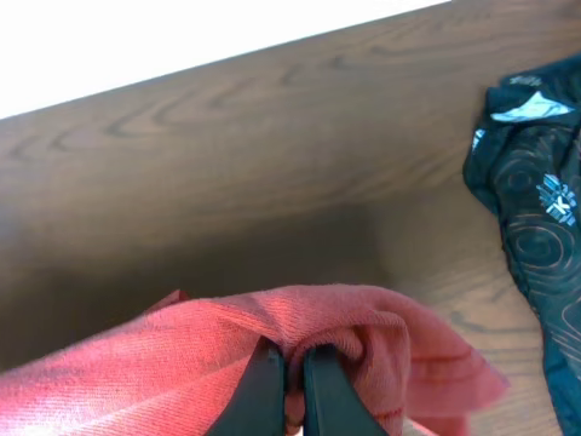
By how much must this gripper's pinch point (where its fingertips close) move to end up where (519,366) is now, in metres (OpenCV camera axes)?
(0.276, 0.144, 0.373)

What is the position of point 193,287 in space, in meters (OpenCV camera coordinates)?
(-0.143, 0.103, 0.580)

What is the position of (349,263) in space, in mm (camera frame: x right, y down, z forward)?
(83, 64, 553)

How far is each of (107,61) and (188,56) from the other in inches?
5.71

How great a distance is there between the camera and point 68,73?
0.722 m

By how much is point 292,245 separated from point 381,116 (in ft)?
0.840

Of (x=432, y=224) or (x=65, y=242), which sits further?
(x=65, y=242)

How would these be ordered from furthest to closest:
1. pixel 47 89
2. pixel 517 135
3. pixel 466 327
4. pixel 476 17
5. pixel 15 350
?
1. pixel 47 89
2. pixel 476 17
3. pixel 15 350
4. pixel 517 135
5. pixel 466 327

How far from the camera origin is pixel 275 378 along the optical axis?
7.2 cm

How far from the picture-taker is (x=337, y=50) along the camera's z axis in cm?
70.2

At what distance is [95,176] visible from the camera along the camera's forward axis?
689 millimetres

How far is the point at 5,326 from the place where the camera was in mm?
608

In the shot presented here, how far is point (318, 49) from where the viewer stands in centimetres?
71.1

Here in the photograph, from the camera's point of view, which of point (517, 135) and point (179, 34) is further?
point (179, 34)

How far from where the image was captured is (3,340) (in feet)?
1.970

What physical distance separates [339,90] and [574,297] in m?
0.452

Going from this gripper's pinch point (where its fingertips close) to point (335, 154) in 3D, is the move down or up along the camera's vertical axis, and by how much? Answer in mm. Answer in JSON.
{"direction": "up", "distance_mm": 135}

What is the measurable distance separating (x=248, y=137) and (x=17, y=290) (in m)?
0.447

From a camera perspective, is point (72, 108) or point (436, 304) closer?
point (436, 304)

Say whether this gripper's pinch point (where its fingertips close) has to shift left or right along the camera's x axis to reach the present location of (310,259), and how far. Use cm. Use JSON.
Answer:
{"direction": "right", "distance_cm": 2.8}

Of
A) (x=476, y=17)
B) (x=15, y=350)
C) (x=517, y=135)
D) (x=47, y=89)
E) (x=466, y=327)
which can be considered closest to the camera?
(x=466, y=327)

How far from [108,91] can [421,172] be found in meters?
0.607

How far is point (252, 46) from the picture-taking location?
73.1 centimetres

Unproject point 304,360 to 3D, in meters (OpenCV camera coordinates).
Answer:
(0.003, 0.030, 0.083)

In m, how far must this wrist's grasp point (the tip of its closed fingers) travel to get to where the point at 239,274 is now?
0.488

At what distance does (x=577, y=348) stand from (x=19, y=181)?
893 mm

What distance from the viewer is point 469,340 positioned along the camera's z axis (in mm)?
488
